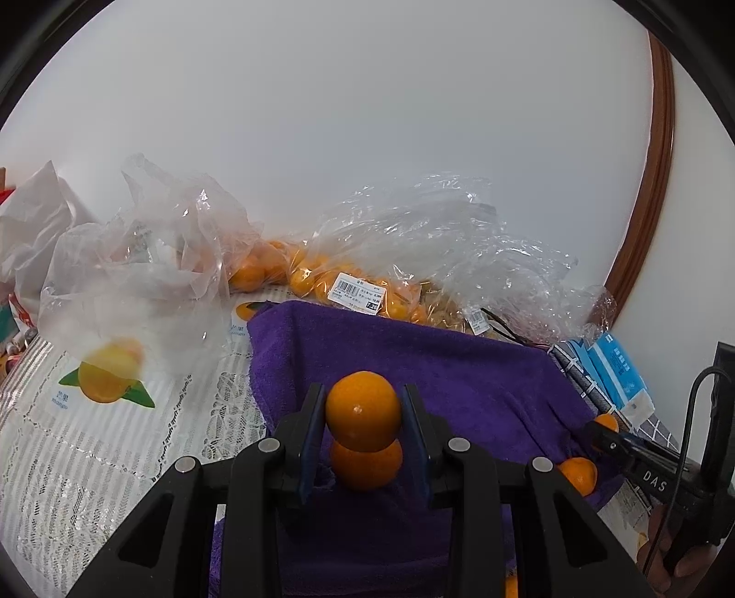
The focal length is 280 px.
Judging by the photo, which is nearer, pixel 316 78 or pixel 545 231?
pixel 316 78

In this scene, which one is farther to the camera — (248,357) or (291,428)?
(248,357)

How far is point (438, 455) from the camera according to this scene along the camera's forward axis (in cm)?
7.3

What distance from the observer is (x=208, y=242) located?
0.159m

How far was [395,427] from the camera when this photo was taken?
0.105 m

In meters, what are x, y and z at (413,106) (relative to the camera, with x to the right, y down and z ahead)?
(0.069, -0.288, 0.299)

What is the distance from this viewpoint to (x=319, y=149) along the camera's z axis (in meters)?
0.315

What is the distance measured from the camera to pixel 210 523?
0.187 feet

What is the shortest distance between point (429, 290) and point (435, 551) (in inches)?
11.66

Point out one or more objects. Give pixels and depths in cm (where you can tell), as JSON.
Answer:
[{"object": "lace tablecloth", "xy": [92, 460]}, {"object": "purple towel", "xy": [437, 368], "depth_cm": 27.3}]

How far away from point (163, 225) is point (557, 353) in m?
0.436

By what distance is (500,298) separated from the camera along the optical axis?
38.7 centimetres

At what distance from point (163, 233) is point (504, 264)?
44.1cm

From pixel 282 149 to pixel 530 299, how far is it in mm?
443

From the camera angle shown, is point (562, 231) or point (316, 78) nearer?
point (316, 78)

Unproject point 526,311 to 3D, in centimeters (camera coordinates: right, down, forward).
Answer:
(26.9, -1.4, 40.9)

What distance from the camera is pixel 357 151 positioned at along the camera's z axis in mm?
324

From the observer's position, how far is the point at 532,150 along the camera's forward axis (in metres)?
0.343
